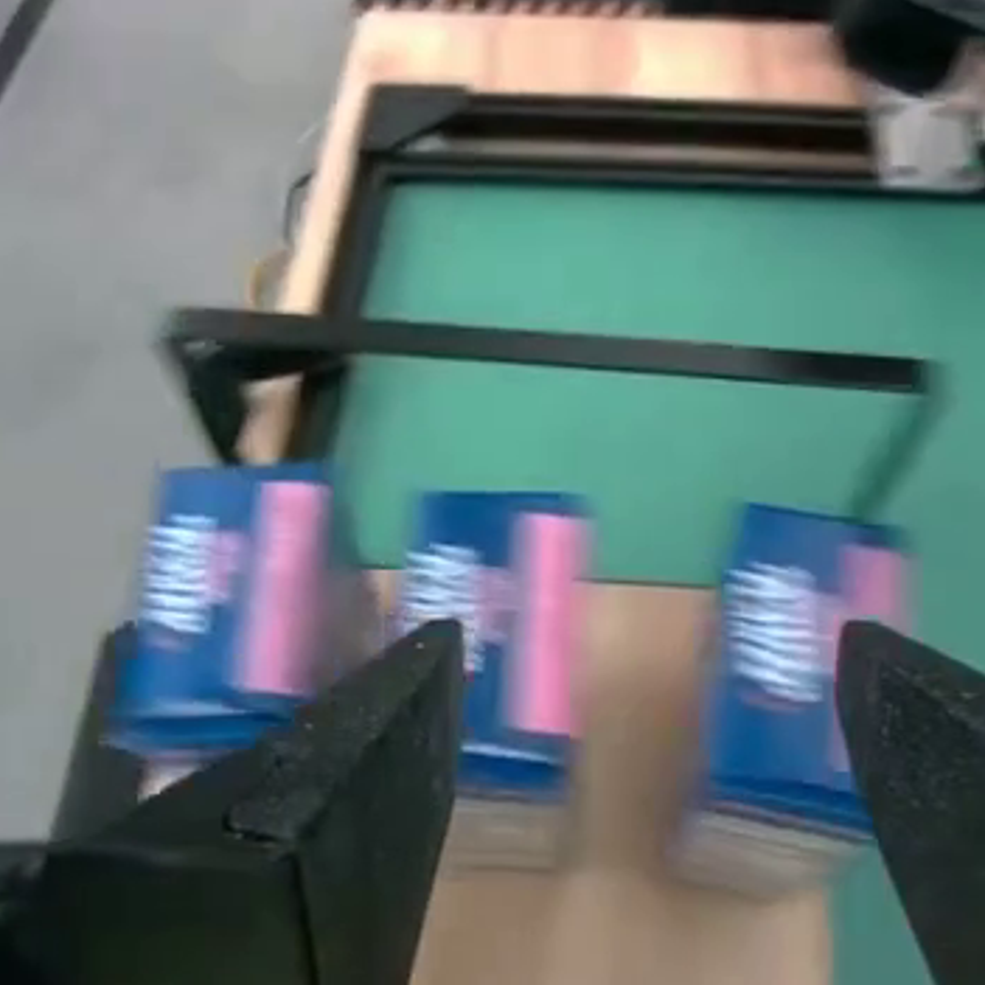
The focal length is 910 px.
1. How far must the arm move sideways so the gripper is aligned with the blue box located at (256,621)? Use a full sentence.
The lateral shift required before the jaws line up with the blue box located at (256,621) is 82 mm left.
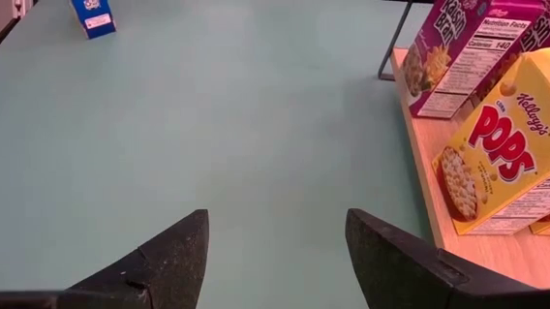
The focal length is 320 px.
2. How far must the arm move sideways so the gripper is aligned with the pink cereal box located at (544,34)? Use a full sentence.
The lateral shift required before the jaws line up with the pink cereal box located at (544,34) is 225 mm right.
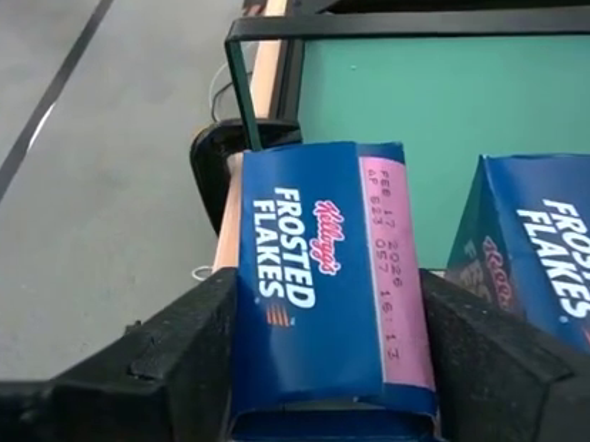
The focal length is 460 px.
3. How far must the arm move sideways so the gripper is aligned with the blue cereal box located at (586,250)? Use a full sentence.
The lateral shift required before the jaws line up with the blue cereal box located at (586,250) is 52 mm right.
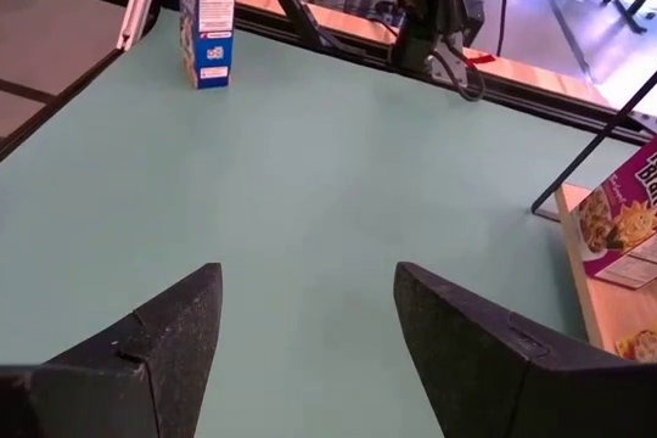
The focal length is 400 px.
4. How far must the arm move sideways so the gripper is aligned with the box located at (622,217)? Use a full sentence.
The lateral shift required before the jaws line up with the box located at (622,217) is 255 mm right.
